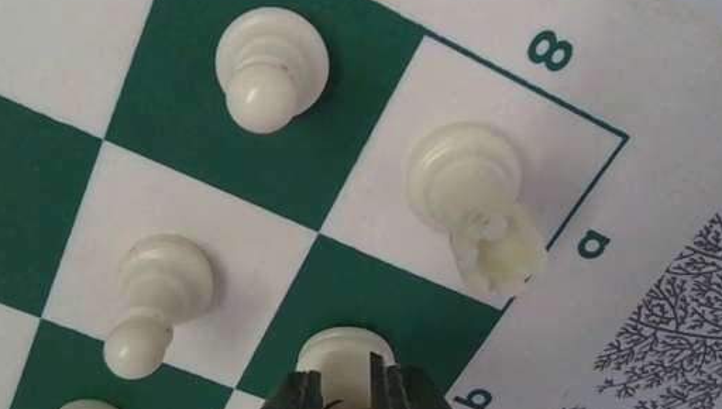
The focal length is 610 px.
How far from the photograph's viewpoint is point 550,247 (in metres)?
0.105

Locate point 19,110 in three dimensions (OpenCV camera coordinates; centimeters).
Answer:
(-5.2, -1.4, 9.0)

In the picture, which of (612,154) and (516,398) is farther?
(516,398)

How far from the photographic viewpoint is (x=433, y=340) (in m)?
0.112

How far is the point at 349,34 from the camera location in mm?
88

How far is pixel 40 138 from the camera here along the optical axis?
0.301 ft

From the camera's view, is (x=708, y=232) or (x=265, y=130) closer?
(x=265, y=130)

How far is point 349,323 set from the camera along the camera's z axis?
4.32 inches

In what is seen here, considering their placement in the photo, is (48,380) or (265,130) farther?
(48,380)

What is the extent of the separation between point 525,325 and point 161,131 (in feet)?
0.236

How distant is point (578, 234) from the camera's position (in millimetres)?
104

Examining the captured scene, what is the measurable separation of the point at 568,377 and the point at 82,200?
0.307 feet

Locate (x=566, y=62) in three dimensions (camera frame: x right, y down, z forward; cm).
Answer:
(3.1, -2.1, 9.1)

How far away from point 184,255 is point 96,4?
0.041 meters

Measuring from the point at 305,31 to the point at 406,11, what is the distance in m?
0.015

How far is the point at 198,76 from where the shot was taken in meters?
0.089

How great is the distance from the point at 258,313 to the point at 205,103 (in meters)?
0.039

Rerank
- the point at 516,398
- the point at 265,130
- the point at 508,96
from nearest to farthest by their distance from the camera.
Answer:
1. the point at 265,130
2. the point at 508,96
3. the point at 516,398

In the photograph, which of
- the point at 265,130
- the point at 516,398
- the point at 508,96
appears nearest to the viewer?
the point at 265,130

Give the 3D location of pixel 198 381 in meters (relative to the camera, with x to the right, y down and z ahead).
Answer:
(-0.031, 0.033, 0.114)

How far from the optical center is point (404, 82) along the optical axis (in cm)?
9.1

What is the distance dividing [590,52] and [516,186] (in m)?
0.023

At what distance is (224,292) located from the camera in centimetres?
10.6
